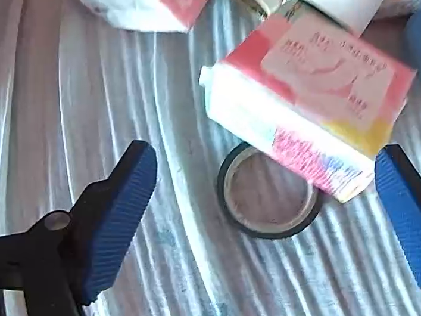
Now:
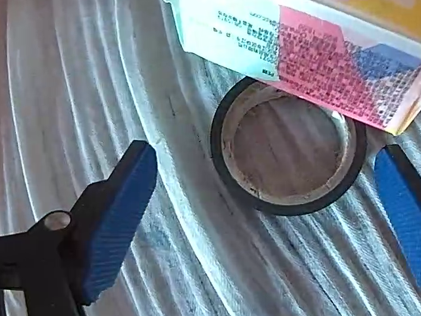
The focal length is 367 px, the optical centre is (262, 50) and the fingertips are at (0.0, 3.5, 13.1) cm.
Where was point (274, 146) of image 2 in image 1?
[260, 187]
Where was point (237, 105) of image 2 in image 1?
[239, 157]
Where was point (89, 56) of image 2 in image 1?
[128, 93]
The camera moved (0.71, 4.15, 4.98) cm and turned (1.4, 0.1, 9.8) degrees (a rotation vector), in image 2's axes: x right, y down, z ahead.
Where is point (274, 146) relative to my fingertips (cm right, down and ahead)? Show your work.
In image 1: (260, 187)
Lens distortion: too large to triangulate
Depth by eye ≈ 13.8 cm
Right of the camera = (x - centre x) × depth / focal length = (274 - 262) × 13.8 / 367 = 0.5 cm
Down from the camera = (y - centre y) × depth / focal length = (146 - 50) × 13.8 / 367 = 3.6 cm
Offset = (right, down, depth) - fingertips = (0.5, 3.6, 13.8) - (0.0, 3.5, 13.1) = (0.5, 0.1, 0.7) cm
Between the fingers? maybe
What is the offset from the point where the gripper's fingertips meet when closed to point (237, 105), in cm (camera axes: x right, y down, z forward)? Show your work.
In image 1: (239, 157)
Lens distortion: small
With the camera's turn undone = (239, 157) rotated by (-1.4, -0.1, -9.8) degrees = (258, 169)
Disparity in y = 169 - 105 = 64 px
Pixels from centre = 169 - 50 = 119 px
Depth = (focal length × move down - pixels from centre × move ahead) / disparity = (367 × 4.15 - 119 × 4.98) / 64 = (1523.05 - 592.62) / 64 = 930.43 / 64 = 14.5 cm
Right of the camera = (x - centre x) × depth / focal length = (237 - 262) × 14.5 / 367 = -1.0 cm
Down from the camera = (y - centre y) × depth / focal length = (105 - 50) × 14.5 / 367 = 2.2 cm
Offset = (right, down, depth) - fingertips = (-1.0, 2.2, 14.5) - (0.0, 3.5, 13.1) = (-1.0, -1.3, 1.4) cm
Between the fingers? no
